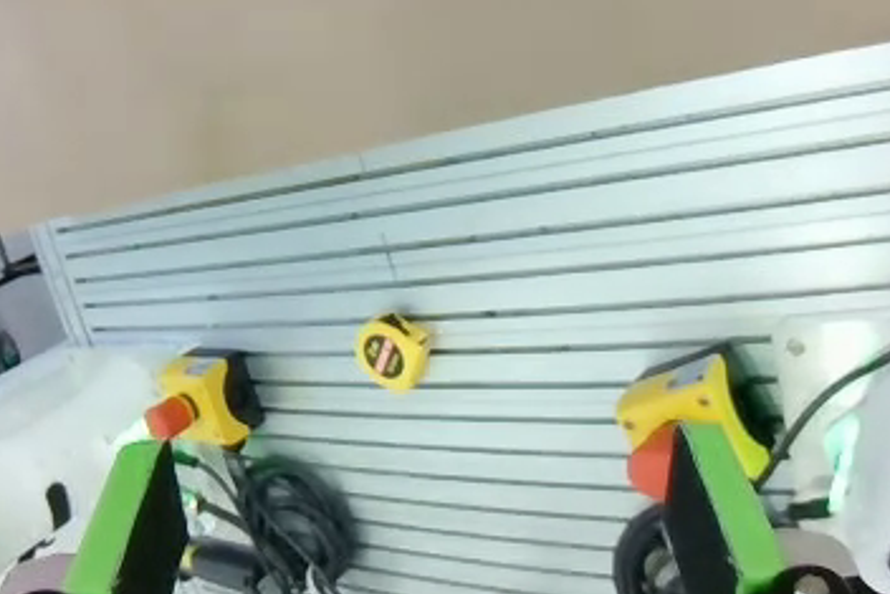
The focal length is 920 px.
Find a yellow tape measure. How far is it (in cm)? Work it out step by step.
Position in the image: (395, 347)
Opposite edges: (359, 335), (425, 368)
Span in pixels = √((425 − 359)² + (368 − 335)²) = 74 px
Actual span ≈ 6.0 cm
Depth = focal length × actual span / span in pixels = 920 × 6.0 / 74 = 74.6 cm
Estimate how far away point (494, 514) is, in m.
0.75
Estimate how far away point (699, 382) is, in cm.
54.4
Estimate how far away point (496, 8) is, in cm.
44.0
